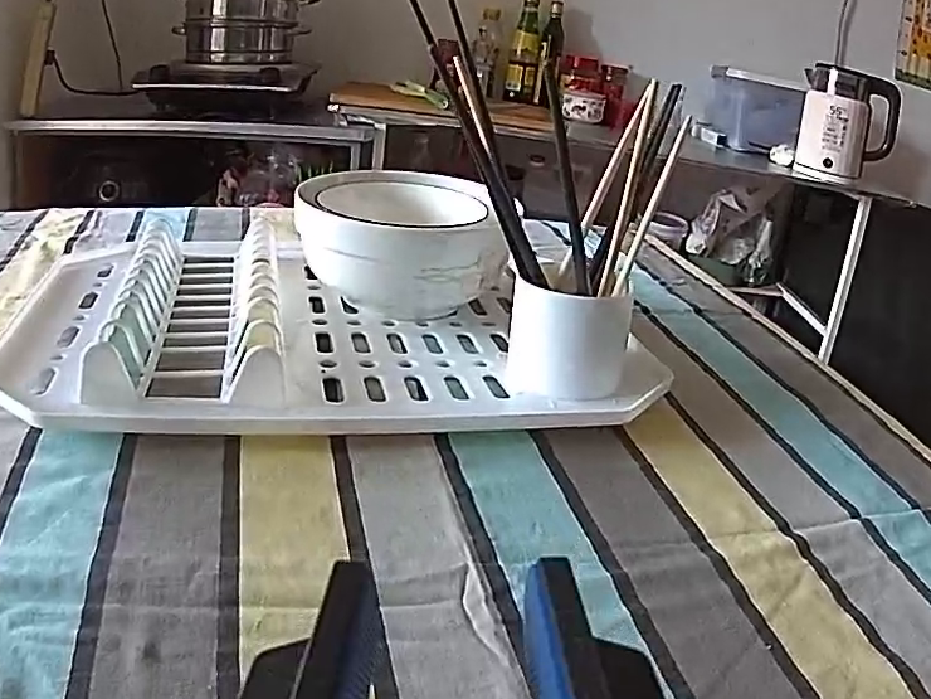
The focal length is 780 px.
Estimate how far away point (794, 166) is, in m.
1.463
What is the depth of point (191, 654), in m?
0.243
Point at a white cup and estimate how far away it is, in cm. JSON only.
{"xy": [565, 343], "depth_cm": 41.2}
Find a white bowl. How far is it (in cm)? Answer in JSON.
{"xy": [396, 241], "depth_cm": 45.6}
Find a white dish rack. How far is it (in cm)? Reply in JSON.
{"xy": [159, 331], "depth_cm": 45.5}
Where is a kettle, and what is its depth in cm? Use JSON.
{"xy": [830, 150], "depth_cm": 137.3}
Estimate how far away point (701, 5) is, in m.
1.651
